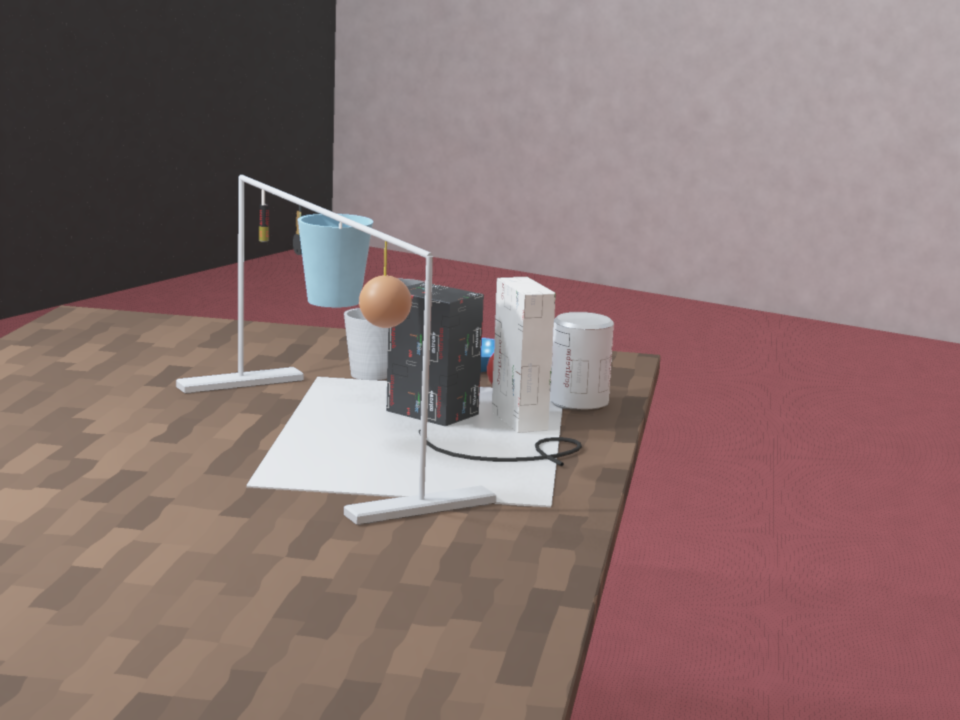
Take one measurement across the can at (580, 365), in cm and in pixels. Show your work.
Actual size: about 12.1 cm
Opposite edges: (578, 410), (584, 313)
Size in the image = sqrt((584 - 578)^2 + (410 - 313)^2) = 97 px
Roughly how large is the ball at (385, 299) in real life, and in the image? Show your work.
Actual size: about 5.2 cm
Opposite edges: (385, 276), (385, 327)
Size in the image = 327 - 276 = 51 px
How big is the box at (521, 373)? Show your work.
Actual size: about 18.4 cm
Opposite edges: (518, 432), (526, 277)
Size in the image = sqrt((526 - 518)^2 + (432 - 277)^2) = 155 px
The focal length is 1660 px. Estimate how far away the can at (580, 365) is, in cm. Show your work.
Depth = focal length * actual size / size in the image = 1660 * 12.1 / 97 = 207.1 cm
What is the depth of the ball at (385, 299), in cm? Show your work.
Depth = focal length * actual size / size in the image = 1660 * 5.2 / 51 = 169.3 cm
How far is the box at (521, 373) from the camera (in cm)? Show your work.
Depth = focal length * actual size / size in the image = 1660 * 18.4 / 155 = 197.1 cm
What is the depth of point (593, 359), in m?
2.037
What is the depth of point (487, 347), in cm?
227.2
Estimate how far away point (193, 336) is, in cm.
233.9
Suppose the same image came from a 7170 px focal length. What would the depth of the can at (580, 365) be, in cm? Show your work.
Depth = focal length * actual size / size in the image = 7170 * 12.1 / 97 = 894.4 cm
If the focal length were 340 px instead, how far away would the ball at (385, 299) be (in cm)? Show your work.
Depth = focal length * actual size / size in the image = 340 * 5.2 / 51 = 34.7 cm
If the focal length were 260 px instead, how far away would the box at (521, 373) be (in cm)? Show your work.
Depth = focal length * actual size / size in the image = 260 * 18.4 / 155 = 30.9 cm
